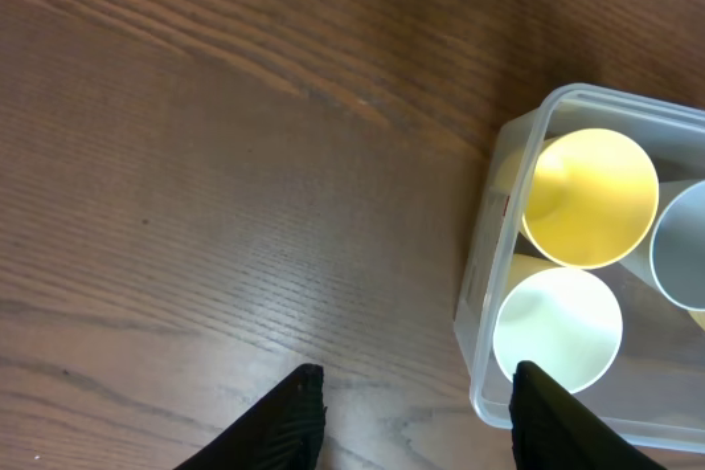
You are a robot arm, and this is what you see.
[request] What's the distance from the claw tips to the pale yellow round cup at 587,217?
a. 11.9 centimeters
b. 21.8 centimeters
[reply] b. 21.8 centimeters
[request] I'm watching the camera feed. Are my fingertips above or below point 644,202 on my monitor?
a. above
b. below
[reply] b. below
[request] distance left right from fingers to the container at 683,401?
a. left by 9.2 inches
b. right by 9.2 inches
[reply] b. right by 9.2 inches
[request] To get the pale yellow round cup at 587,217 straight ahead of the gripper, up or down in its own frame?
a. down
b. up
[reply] a. down
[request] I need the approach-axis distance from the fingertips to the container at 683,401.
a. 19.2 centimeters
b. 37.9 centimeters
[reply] a. 19.2 centimeters
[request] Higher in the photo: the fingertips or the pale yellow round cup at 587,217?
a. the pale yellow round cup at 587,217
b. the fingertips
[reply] a. the pale yellow round cup at 587,217
